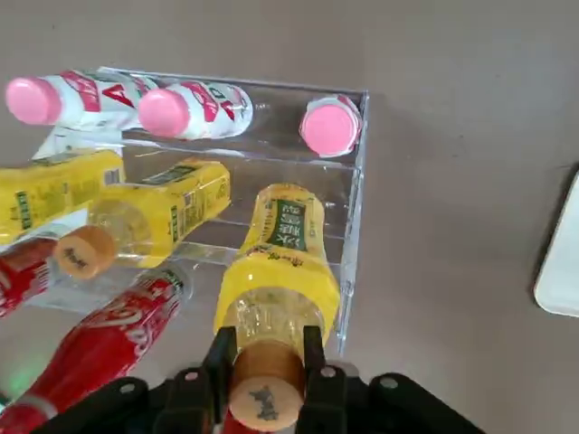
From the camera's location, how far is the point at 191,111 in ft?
1.01

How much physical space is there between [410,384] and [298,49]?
0.43m

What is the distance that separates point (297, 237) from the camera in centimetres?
21.1

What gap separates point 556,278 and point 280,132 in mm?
431

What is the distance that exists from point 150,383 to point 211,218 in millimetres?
450

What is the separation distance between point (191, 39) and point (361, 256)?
38.0 centimetres

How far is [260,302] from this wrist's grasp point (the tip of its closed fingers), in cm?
1.8

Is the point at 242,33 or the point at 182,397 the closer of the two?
the point at 182,397

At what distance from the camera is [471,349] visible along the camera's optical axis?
0.53 meters

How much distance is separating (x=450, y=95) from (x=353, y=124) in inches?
9.20

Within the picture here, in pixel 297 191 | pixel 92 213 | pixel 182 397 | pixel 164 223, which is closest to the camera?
pixel 182 397

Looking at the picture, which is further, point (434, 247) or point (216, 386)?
point (434, 247)

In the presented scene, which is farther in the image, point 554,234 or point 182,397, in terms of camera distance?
point 554,234

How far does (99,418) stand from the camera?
0.09m

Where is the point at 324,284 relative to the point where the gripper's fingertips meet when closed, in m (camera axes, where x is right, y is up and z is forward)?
(0.026, 0.021, 0.025)

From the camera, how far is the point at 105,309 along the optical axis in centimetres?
26.2

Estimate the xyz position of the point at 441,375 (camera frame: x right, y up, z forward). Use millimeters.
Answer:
(242, -251, 555)

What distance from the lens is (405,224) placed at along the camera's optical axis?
1.614 ft

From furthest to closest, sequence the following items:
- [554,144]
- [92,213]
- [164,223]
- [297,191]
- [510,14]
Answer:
1. [554,144]
2. [510,14]
3. [297,191]
4. [164,223]
5. [92,213]

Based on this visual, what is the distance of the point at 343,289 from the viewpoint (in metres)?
0.30

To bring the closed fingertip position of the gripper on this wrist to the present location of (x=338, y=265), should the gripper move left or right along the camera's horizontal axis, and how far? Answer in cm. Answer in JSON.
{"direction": "right", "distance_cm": 5.1}

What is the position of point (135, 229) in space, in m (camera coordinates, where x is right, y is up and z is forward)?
(-0.106, -0.007, 0.239)

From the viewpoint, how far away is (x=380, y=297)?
0.53 metres

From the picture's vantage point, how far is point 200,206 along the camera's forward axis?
12.90 inches

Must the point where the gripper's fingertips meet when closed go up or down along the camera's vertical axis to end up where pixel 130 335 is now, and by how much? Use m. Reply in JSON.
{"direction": "down", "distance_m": 0.030}

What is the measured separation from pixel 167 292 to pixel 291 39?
341 mm

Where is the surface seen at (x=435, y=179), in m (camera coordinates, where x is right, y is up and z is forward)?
(0.194, 0.052, 0.468)
